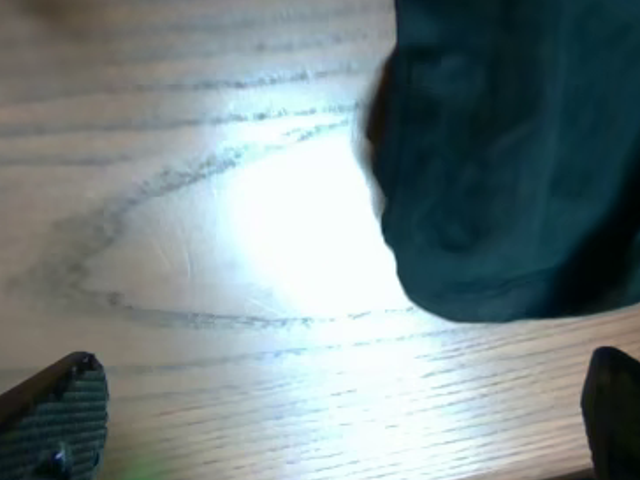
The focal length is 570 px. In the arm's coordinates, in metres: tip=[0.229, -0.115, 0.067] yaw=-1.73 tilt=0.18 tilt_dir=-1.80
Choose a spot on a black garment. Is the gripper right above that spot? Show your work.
Black garment: pixel (639, 69)
Spot straight below the gripper: (280, 170)
Error right in the picture ≈ 0.105 m
Error up in the picture ≈ 0.027 m
Picture right, in the arm's axes = (cos(yaw), sin(yaw)) = (cos(-1.73), sin(-1.73)) = (-0.159, -0.987)
Picture up, in the arm's axes = (-sin(yaw), cos(yaw)) = (0.987, -0.159)
Move = error right × picture right + error up × picture up = 0.105 × (-0.159, -0.987) + 0.027 × (0.987, -0.159) = (0.010, -0.108) m
Target = tip + move = (0.229, -0.115) + (0.010, -0.108) = (0.239, -0.223) m
Length of the move = √(0.010² + (-0.108)²) = 0.108 m
Lined up (within 0.02 m)? 0.108 ≥ 0.02, so no
